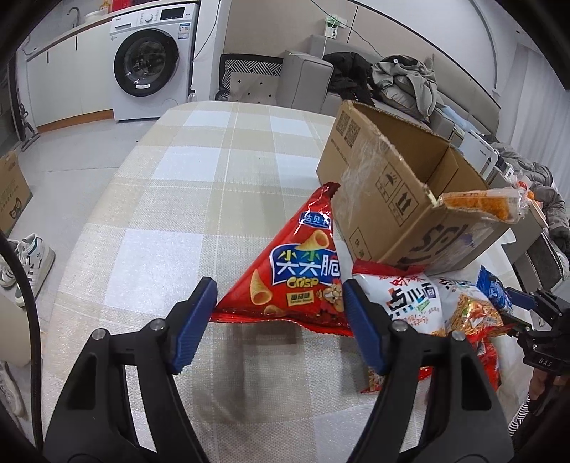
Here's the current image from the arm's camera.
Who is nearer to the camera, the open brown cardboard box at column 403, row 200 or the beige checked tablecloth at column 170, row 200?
The nearer one is the open brown cardboard box.
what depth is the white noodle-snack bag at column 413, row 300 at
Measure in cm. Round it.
Around 15 cm.
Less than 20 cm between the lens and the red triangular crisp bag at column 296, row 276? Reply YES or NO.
YES.
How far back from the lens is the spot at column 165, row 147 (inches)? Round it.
Somewhere near 12 in.
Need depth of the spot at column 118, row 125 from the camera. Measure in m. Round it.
Somewhere near 1.39 m.
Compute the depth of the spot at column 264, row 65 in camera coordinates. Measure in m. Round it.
The camera is 1.73 m from the spot at column 264, row 65.
